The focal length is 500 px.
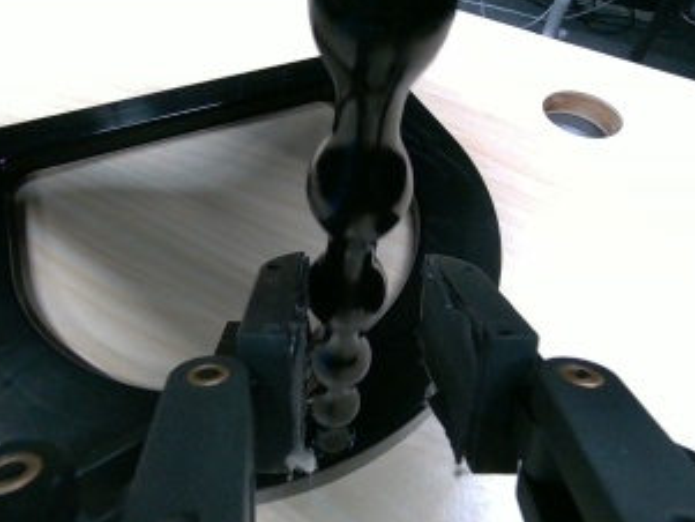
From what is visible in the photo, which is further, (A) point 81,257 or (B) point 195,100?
(B) point 195,100

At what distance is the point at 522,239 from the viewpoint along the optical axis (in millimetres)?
258

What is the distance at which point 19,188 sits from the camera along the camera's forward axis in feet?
0.83

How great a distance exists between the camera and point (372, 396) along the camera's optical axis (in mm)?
182

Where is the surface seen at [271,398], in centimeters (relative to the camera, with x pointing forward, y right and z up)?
(7.7, -1.2, -2.1)

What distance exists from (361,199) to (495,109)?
0.28m

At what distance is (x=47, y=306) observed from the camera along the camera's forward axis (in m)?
0.21

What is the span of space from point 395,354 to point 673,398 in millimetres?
117

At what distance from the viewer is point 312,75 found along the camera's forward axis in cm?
31.2

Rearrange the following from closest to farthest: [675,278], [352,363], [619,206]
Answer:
[352,363] → [675,278] → [619,206]

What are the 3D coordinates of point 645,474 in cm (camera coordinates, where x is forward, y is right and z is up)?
(5.5, 3.2, -2.3)

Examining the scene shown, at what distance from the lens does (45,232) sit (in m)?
0.24

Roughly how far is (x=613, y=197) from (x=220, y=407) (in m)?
0.28

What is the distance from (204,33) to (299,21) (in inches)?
2.79

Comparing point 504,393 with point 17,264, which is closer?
point 504,393

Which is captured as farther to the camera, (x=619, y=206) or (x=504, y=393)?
(x=619, y=206)

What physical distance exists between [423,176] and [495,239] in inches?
1.98

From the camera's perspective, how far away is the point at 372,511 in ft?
0.57

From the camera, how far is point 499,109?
1.066 ft

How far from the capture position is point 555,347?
0.723ft

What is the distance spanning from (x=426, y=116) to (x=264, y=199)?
108 mm

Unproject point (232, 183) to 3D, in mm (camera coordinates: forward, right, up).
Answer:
(266, -62, 41)

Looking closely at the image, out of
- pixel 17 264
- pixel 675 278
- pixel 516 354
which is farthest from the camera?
pixel 675 278
